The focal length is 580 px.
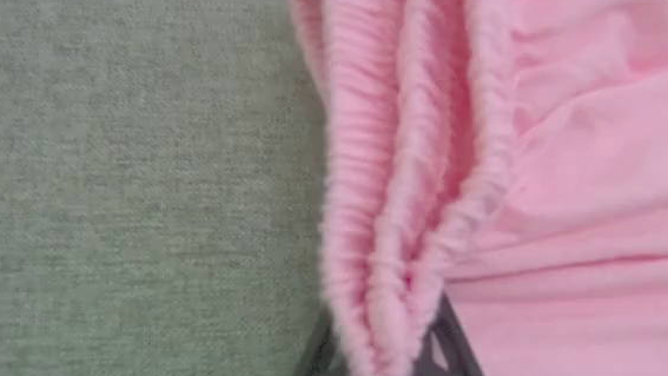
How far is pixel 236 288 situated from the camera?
0.117m

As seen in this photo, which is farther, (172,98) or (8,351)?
(172,98)

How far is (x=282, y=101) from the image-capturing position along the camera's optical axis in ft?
0.455

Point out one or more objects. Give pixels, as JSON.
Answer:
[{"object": "gathered waistband", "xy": [398, 206]}]

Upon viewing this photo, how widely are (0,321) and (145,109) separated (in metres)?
0.053

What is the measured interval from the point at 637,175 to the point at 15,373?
13.3 cm

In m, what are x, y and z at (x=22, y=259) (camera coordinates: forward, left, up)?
(0.115, 0.061, -0.014)

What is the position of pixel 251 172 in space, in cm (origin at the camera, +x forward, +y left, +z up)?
(12.9, 1.8, 0.3)

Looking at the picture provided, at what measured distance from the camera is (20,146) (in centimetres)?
12.5

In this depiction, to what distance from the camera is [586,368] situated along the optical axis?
11.7 cm

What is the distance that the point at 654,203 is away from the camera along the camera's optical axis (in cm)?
12.6

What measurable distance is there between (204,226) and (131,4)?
61 mm

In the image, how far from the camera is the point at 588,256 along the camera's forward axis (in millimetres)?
123

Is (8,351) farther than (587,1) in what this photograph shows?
No

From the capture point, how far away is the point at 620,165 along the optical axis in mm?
128

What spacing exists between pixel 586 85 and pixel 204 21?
3.62 inches

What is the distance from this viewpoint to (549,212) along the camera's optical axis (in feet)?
0.396

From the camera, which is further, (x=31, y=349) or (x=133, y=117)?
(x=133, y=117)
